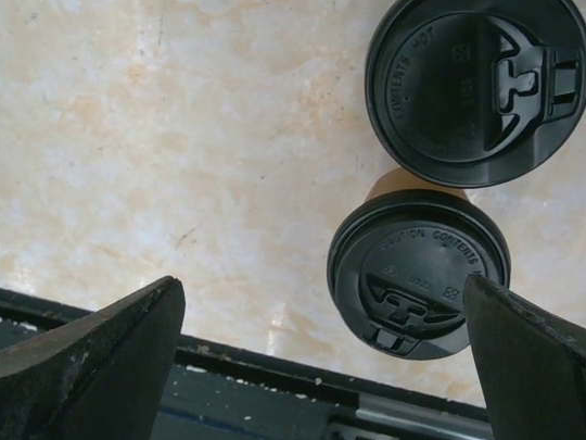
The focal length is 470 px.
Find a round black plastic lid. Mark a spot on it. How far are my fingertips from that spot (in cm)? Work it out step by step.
Where the fingertips would meet: at (323, 284), depth ~ 14.9 cm
Round black plastic lid: at (480, 55), depth ~ 17.5 cm
Ahead = object depth - fingertip depth = 17.5 - 14.9 = 2.6 cm
Right of the fingertips ~ 5.8 cm
Down from the fingertips ~ -8.2 cm
Straight-line distance = sqrt(ahead**2 + right**2 + down**2) = sqrt(2.6**2 + 5.8**2 + (-8.2)**2) = 10.4 cm
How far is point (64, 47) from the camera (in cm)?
30.1
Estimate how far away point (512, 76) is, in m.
0.177
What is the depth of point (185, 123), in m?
0.312
